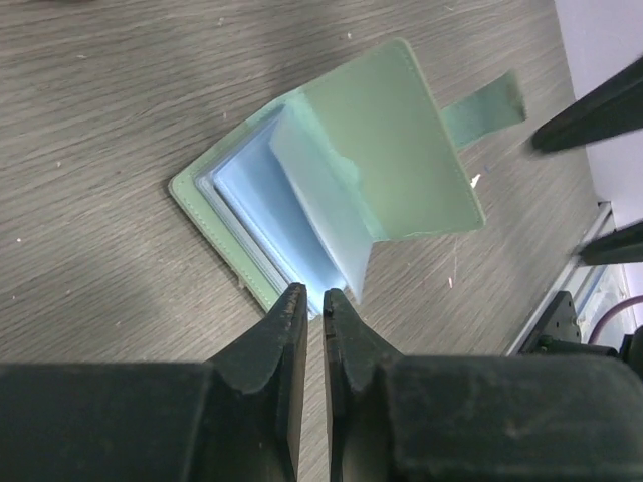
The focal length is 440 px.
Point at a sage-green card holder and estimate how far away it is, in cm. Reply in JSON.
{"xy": [357, 143], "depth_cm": 23.0}
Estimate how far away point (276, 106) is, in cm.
23.2
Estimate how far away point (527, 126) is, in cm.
44.1
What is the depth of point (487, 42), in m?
0.394
